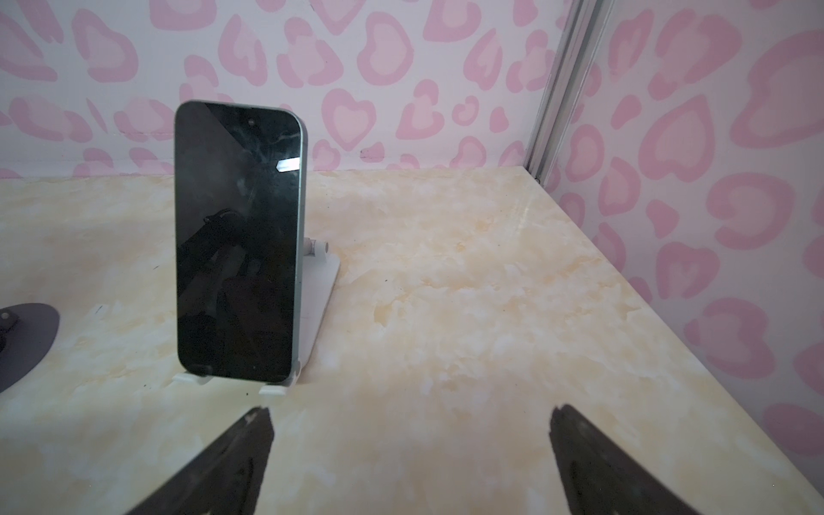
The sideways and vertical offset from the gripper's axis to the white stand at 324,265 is 0.072 meters to the left and 0.034 meters down.
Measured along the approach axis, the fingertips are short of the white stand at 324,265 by 0.166 meters.
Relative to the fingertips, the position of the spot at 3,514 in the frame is lower.
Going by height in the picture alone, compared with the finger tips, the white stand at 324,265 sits higher.
